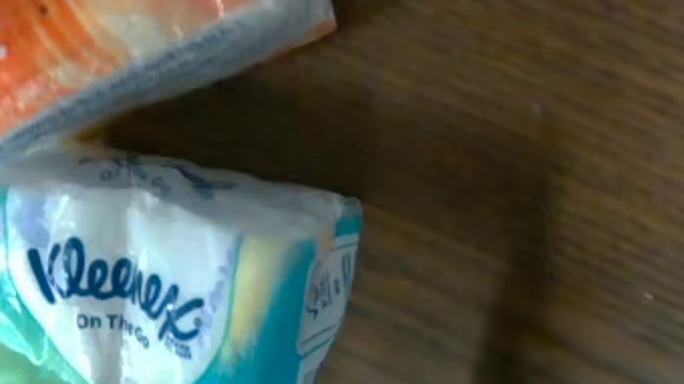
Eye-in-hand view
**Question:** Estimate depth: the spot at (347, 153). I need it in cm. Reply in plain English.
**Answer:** Looking through the camera, the spot at (347, 153) is about 10.0 centimetres away.

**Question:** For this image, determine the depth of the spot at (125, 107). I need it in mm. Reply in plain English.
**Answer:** The spot at (125, 107) sits 97 millimetres from the camera.

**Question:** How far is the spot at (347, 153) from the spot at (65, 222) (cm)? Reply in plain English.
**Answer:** The distance separating the spot at (347, 153) and the spot at (65, 222) is roughly 4.2 centimetres.

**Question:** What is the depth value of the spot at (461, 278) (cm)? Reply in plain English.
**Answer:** The range from the camera to the spot at (461, 278) is 9.9 centimetres.

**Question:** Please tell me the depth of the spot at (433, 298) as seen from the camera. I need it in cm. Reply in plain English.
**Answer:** The spot at (433, 298) sits 10.1 centimetres from the camera.

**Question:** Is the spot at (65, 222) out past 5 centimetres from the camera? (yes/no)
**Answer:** yes

